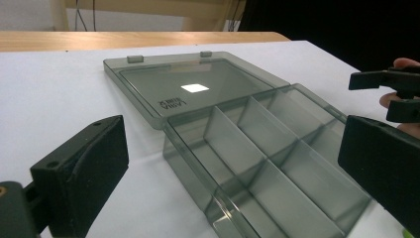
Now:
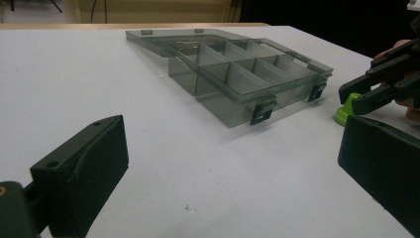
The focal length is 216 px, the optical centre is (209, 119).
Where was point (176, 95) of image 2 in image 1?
[174, 209]
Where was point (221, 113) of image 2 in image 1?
out of view
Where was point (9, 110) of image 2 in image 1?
out of view
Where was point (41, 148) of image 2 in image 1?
out of view
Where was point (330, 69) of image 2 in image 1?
hidden
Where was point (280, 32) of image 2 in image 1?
[299, 51]
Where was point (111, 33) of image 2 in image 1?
[83, 58]
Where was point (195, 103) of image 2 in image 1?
[204, 229]
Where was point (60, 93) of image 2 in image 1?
out of view
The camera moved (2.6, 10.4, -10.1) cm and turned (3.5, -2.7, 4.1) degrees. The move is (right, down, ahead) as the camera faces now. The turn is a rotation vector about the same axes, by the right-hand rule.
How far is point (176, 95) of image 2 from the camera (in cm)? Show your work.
Match in image 1: (174, 209)
Lens distortion: small
Without the rotation = (174, 209) rotated by (-3.5, 2.7, -4.1) degrees = (191, 226)
Disparity in y = 226 - 95 = 131 px
Pixels from centre = 226 - 119 = 107 px
Depth = (focal length × move down - pixels from centre × move ahead) / disparity = (216 × 10.4 - 107 × (-10.1)) / 131 = (2246.4 - (-1080.7)) / 131 = 3327.1 / 131 = 25.4 cm
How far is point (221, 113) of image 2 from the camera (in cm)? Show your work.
Match in image 1: out of view, so can't triangulate
Depth ≈ 22.3 cm
